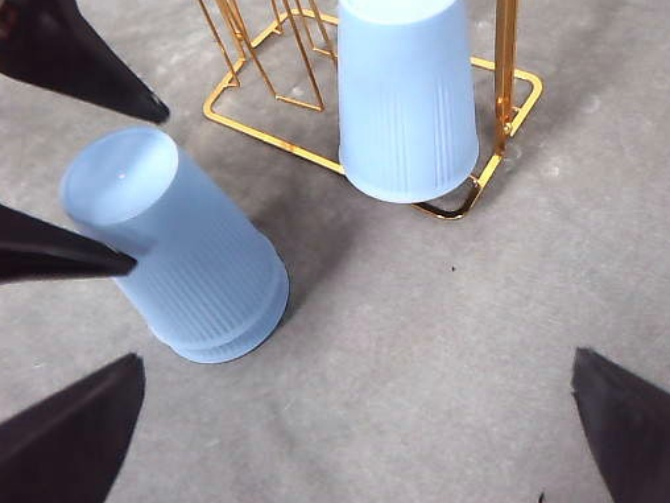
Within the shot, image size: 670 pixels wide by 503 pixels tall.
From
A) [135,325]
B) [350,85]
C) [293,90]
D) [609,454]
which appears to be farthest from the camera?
[293,90]

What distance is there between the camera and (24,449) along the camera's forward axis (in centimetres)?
8.8

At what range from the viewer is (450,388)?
315mm

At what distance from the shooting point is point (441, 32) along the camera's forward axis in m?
0.258

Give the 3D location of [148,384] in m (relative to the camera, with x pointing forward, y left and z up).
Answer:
(0.357, 0.109, -0.078)

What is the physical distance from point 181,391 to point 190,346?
2.8 cm

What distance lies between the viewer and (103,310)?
0.390m

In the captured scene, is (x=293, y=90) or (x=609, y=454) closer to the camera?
(x=609, y=454)

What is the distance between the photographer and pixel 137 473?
0.332 m

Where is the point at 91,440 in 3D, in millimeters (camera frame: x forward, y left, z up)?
(105, 41, -32)

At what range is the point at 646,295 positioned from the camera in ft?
1.029

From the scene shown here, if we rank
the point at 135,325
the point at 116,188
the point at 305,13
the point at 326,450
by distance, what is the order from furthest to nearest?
the point at 305,13 → the point at 135,325 → the point at 326,450 → the point at 116,188

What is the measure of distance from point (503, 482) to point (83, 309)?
27.5 centimetres

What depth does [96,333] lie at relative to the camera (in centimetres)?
38.2

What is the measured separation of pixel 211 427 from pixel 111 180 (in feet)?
0.494

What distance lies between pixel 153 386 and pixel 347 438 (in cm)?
12.1

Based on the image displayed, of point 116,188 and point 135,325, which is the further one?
point 135,325

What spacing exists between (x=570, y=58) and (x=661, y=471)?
0.374 metres

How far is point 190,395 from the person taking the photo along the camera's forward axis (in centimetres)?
34.7

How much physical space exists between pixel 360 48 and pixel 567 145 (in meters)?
0.174

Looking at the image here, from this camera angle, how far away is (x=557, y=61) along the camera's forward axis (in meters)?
0.406

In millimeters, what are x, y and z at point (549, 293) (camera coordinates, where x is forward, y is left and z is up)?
(327, -119, -23)

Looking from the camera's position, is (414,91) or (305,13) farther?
(305,13)
